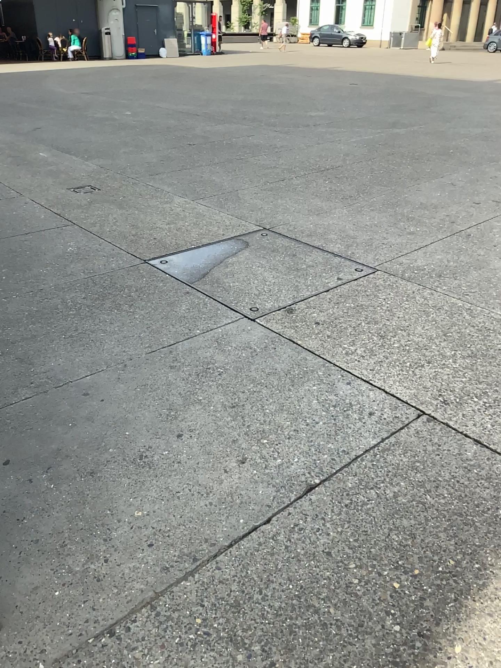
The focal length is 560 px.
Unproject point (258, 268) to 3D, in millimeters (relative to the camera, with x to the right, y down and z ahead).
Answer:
(63, -413, 3967)

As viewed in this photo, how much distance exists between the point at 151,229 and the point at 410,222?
7.34 ft

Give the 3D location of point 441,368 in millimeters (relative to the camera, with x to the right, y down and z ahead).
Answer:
(982, 211, 2855)

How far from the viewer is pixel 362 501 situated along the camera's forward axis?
201 centimetres

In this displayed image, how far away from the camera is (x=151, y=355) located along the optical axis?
2.89 m

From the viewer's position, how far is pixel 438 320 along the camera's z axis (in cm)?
332

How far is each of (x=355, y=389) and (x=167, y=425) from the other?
0.91m

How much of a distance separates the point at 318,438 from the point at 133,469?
77cm

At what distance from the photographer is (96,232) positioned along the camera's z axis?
4.56m

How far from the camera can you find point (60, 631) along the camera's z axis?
5.12 ft

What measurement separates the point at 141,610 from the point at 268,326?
72.6 inches

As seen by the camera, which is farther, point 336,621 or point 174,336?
point 174,336

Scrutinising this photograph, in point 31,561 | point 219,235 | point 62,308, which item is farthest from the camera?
point 219,235

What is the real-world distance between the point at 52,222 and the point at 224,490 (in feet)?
11.4

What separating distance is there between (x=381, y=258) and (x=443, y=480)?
92.8 inches

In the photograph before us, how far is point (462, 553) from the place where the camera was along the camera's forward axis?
71.8 inches

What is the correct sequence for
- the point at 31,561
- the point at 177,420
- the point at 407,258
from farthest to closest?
the point at 407,258 → the point at 177,420 → the point at 31,561

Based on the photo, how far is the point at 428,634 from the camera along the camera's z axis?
157 centimetres

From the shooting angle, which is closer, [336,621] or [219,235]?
[336,621]

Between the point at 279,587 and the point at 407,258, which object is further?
the point at 407,258

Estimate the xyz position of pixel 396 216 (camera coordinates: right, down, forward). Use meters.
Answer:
(1.32, -0.99, 5.00)

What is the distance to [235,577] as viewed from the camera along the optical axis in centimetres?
172

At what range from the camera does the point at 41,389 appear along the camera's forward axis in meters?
2.61
